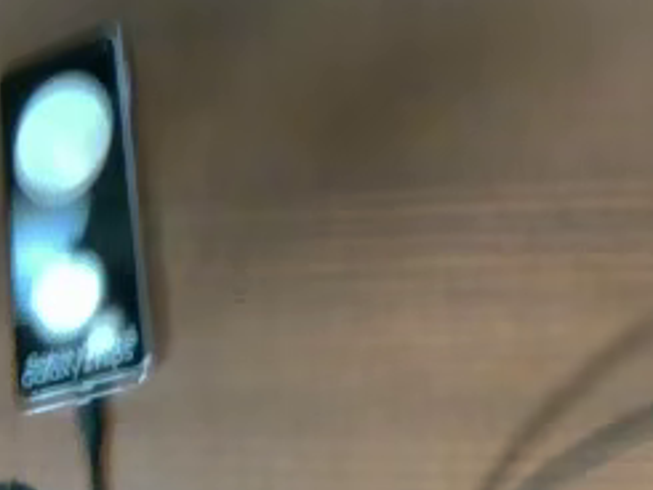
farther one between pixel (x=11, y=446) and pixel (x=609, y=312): pixel (x=11, y=446)
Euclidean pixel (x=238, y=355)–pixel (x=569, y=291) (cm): 14.0
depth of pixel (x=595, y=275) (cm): 30.5
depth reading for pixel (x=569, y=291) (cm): 30.8
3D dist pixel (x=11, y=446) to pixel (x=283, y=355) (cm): 14.0
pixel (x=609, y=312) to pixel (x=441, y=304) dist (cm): 6.4
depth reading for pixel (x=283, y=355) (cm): 35.8
